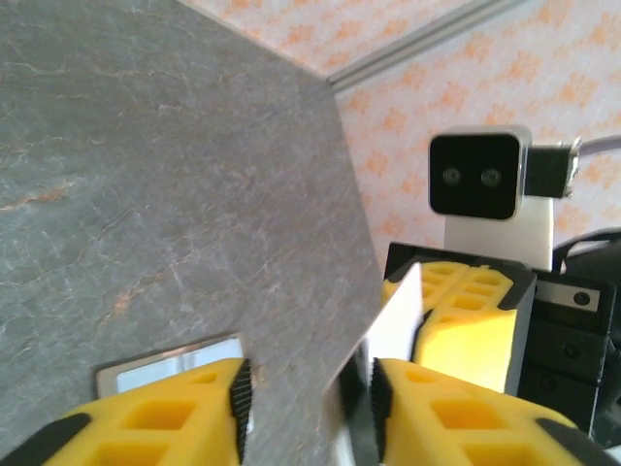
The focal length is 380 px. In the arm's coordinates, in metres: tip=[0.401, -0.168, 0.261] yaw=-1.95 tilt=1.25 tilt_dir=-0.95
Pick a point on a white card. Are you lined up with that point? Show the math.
White card: pixel (393, 321)
Where the gripper would land, going straight down: (310, 375)
Offset right in the image ≈ 0.023 m
Offset up in the image ≈ 0.016 m
Image right, in the arm's axes = (cos(yaw), sin(yaw)) = (cos(-1.95), sin(-1.95)) = (-0.370, -0.929)
Image up, in the arm's axes = (-sin(yaw), cos(yaw)) = (0.929, -0.370)
Move = offset right × image right + offset up × image up = 0.023 × (-0.370, -0.929) + 0.016 × (0.929, -0.370) = (0.006, -0.027) m
New position = tip + move = (0.401, -0.168) + (0.006, -0.027) = (0.407, -0.195) m
Length of the move = √(0.006² + (-0.027)²) = 0.028 m
Lined up (within 0.02 m)? 0.028 ≥ 0.02, so no
